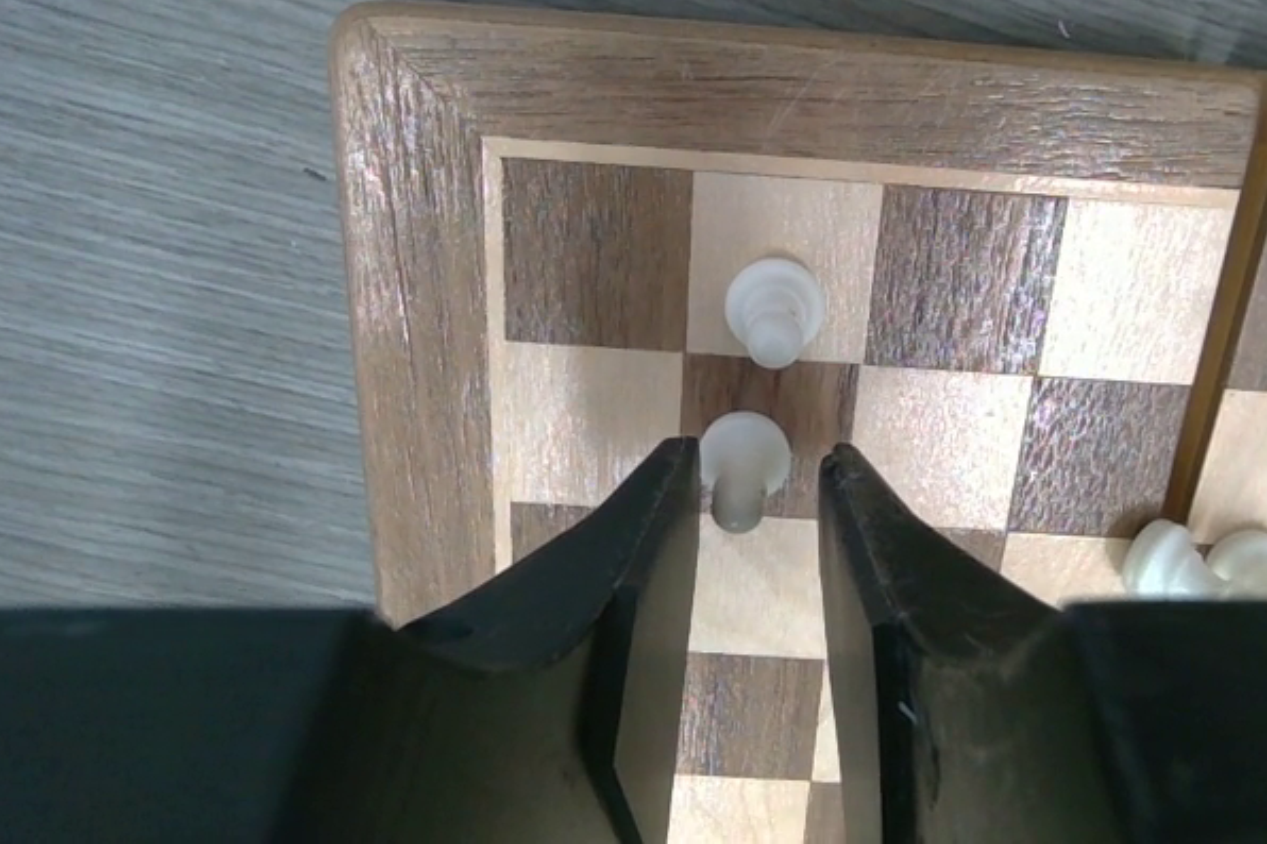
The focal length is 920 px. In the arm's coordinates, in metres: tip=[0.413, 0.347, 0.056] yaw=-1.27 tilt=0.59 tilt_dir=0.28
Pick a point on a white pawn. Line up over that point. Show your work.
White pawn: pixel (747, 456)
Going straight down, the gripper lands at: (752, 445)
Error right in the picture ≈ -0.001 m
Error up in the picture ≈ -0.002 m
Picture right, in the arm's axes = (cos(yaw), sin(yaw)) = (cos(-1.27), sin(-1.27)) = (0.296, -0.955)
Picture up, in the arm's axes = (-sin(yaw), cos(yaw)) = (0.955, 0.296)
Move = error right · picture right + error up · picture up = -0.001 · (0.296, -0.955) + (-0.002) · (0.955, 0.296) = (-0.002, 0.000) m
New position = tip + move = (0.413, 0.347) + (-0.002, 0.000) = (0.411, 0.347) m
Distance to move = √((-0.002)² + 0.000²) = 0.002 m
Already lined up (within 0.02 m)? 0.002 < 0.02, so yes
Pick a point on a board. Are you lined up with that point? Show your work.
Board: pixel (1029, 211)
Going straight down, the gripper lands at: (752, 445)
Error right in the picture ≈ 0.044 m
Error up in the picture ≈ 0.039 m
Picture right, in the arm's axes = (cos(yaw), sin(yaw)) = (cos(-1.27), sin(-1.27)) = (0.296, -0.955)
Picture up, in the arm's axes = (-sin(yaw), cos(yaw)) = (0.955, 0.296)
Move = error right · picture right + error up · picture up = 0.044 · (0.296, -0.955) + 0.039 · (0.955, 0.296) = (0.050, -0.030) m
New position = tip + move = (0.413, 0.347) + (0.050, -0.030) = (0.463, 0.317) m
Distance to move = √(0.050² + (-0.030)²) = 0.058 m
Lined up (within 0.02 m)? 0.058 ≥ 0.02, so no
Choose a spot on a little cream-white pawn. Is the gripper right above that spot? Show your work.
Little cream-white pawn: pixel (1248, 568)
Going straight down, the gripper lands at: (752, 445)
Error right in the picture ≈ 0.090 m
Error up in the picture ≈ -0.027 m
Picture right, in the arm's axes = (cos(yaw), sin(yaw)) = (cos(-1.27), sin(-1.27)) = (0.296, -0.955)
Picture up, in the arm's axes = (-sin(yaw), cos(yaw)) = (0.955, 0.296)
Move = error right · picture right + error up · picture up = 0.090 · (0.296, -0.955) + (-0.027) · (0.955, 0.296) = (0.001, -0.094) m
New position = tip + move = (0.413, 0.347) + (0.001, -0.094) = (0.414, 0.253) m
Distance to move = √(0.001² + (-0.094)²) = 0.094 m
Lined up (within 0.02 m)? 0.094 ≥ 0.02, so no
